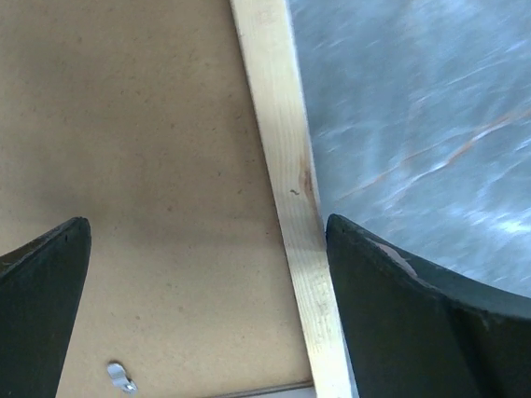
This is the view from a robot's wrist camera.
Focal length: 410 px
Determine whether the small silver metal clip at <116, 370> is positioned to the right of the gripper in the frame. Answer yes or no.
no

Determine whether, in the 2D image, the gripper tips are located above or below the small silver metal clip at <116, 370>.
above

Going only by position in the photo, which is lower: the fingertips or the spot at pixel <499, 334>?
the spot at pixel <499, 334>

